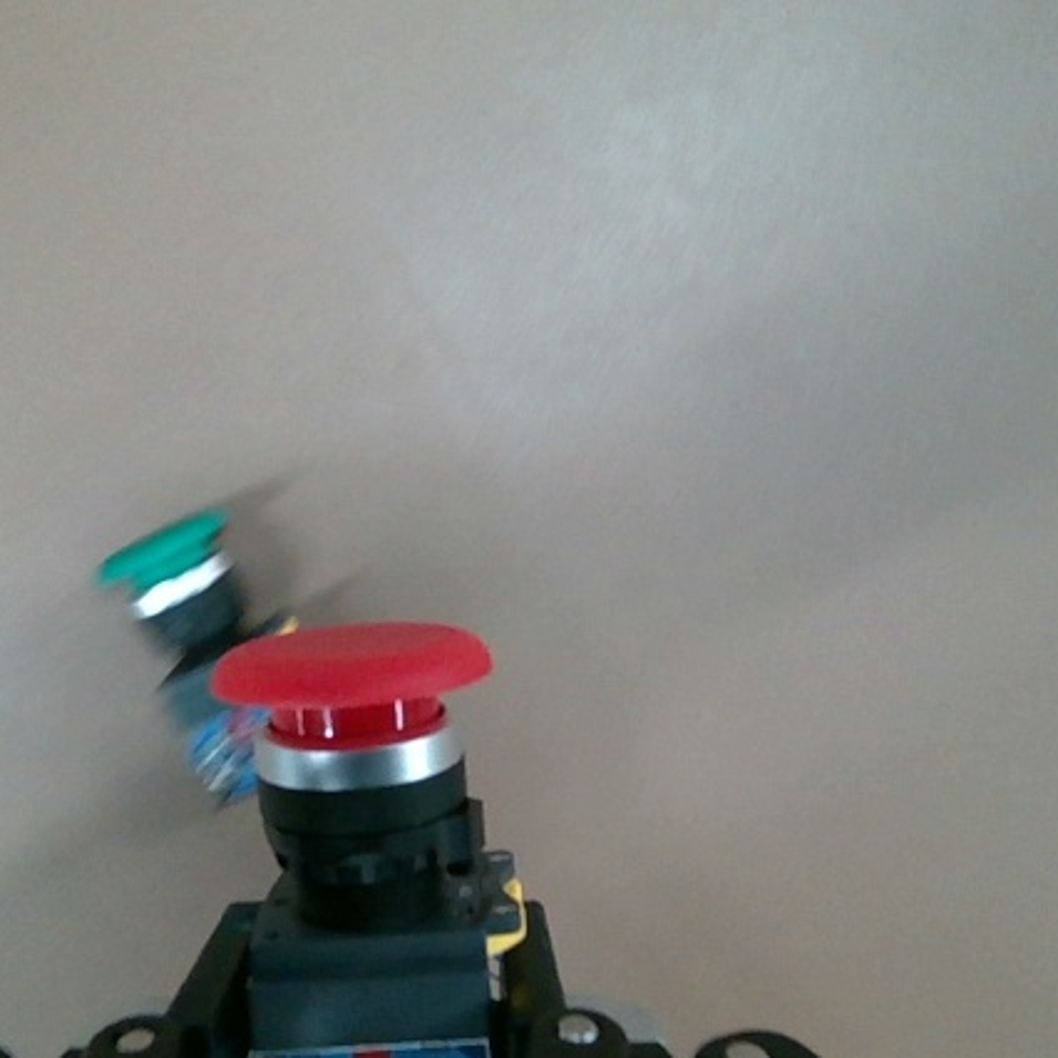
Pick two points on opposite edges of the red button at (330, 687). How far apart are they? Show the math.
Real size ≈ 3.7 cm
Opposite edges: (214, 692), (472, 681)
Size in the image = √((472 − 214)² + (692 − 681)²) = 258 px
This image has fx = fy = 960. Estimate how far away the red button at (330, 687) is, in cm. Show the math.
Distance = focal length × real size / size in the image = 960 × 3.7 / 258 = 13.8 cm
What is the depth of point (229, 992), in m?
0.13
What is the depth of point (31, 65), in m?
0.27
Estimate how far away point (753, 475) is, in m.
0.29
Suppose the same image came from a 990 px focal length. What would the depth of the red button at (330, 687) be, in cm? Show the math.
Distance = focal length × real size / size in the image = 990 × 3.7 / 258 = 14.2 cm
